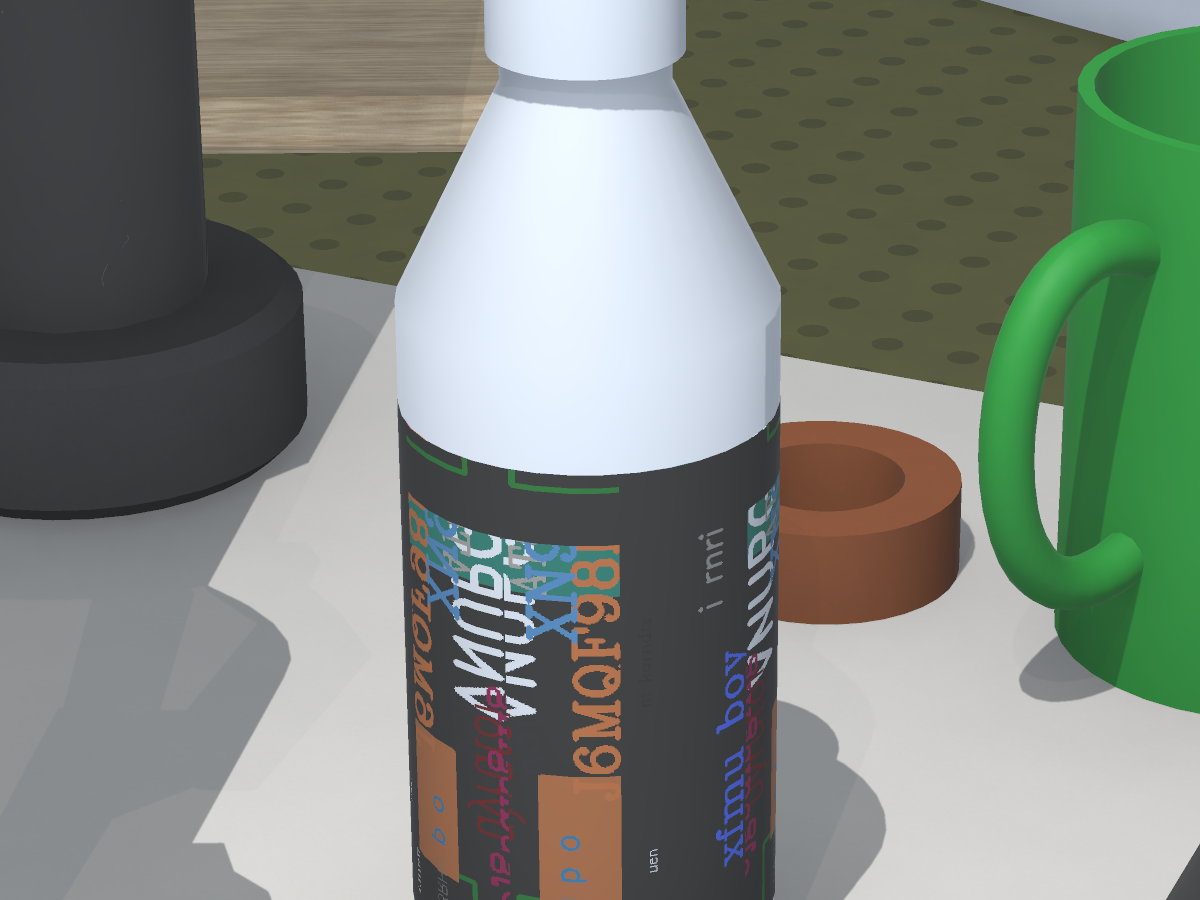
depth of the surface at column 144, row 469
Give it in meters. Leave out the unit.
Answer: 0.801
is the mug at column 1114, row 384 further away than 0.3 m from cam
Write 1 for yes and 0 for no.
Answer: 1
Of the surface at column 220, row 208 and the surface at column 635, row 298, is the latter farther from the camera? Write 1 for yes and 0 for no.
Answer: 0
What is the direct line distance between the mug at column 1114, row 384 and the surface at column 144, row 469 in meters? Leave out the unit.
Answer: 0.207
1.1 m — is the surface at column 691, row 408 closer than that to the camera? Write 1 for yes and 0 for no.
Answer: 1
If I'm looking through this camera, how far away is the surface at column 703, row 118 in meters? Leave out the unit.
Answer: 3.282
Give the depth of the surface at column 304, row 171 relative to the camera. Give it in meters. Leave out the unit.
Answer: 3.174
